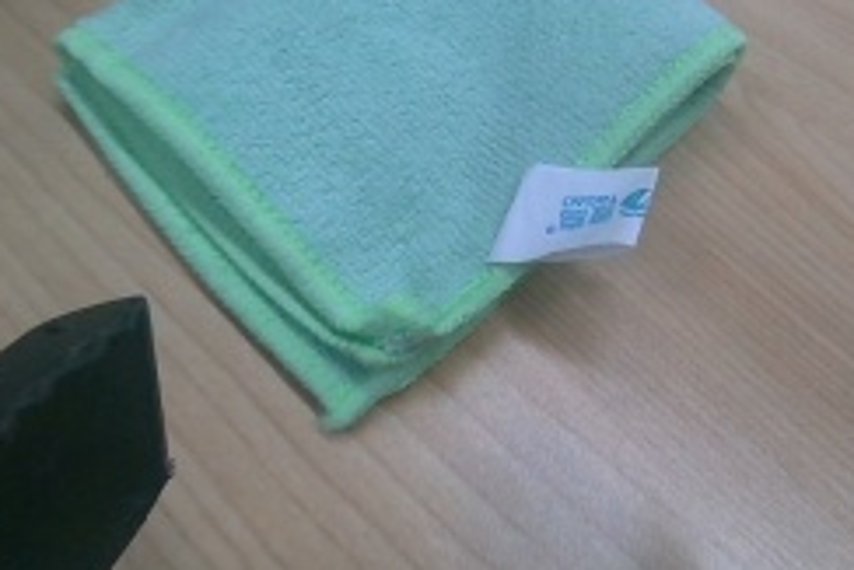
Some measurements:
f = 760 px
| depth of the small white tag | 0.151 m |
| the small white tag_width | 0.018 m |
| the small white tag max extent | 0.027 m |
